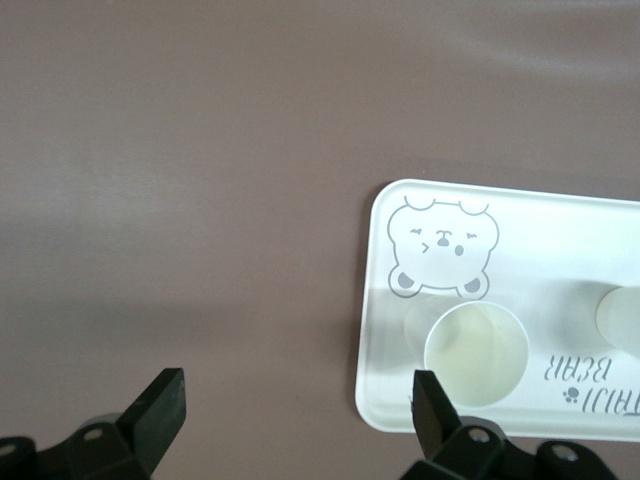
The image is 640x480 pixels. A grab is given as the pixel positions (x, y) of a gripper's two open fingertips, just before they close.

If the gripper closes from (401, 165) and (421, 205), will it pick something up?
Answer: Yes

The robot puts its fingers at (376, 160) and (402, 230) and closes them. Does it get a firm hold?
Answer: Yes

